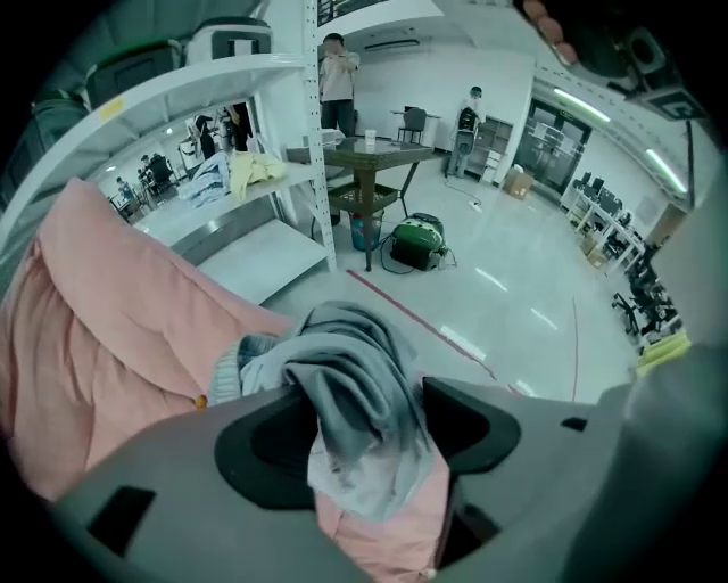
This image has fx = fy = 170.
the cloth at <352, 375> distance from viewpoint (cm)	9.0
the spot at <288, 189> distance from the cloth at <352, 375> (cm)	121.0
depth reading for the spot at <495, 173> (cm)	227.4
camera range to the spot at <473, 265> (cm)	113.7
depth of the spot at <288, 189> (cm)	93.1
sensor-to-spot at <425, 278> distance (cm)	105.7
